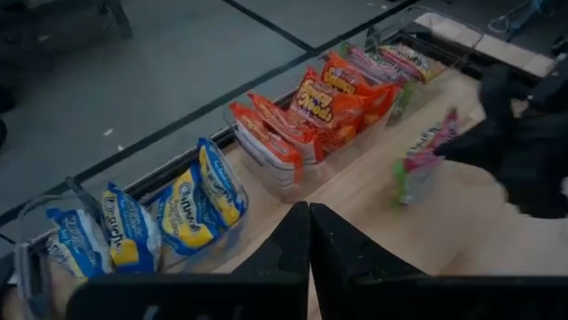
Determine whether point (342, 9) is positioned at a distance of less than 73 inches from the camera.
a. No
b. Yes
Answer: a
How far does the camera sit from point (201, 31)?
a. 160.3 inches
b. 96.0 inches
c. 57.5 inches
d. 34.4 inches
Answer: b
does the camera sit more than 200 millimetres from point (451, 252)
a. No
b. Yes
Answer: b
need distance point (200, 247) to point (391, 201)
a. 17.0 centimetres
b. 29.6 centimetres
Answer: b
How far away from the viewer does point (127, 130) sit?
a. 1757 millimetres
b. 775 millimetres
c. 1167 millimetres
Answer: a
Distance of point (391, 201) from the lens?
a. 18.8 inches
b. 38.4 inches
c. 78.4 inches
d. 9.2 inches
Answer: a
